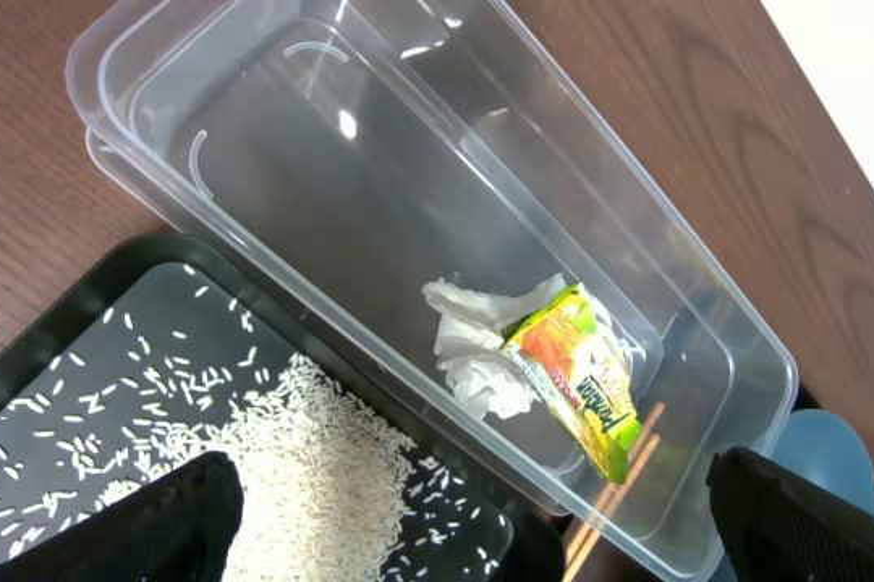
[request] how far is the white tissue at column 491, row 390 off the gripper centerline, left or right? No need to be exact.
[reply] 0.01 meters right, roughly.
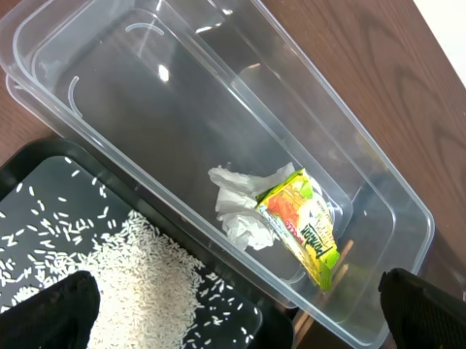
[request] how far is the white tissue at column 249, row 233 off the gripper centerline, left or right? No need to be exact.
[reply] 0.01 meters right, roughly.
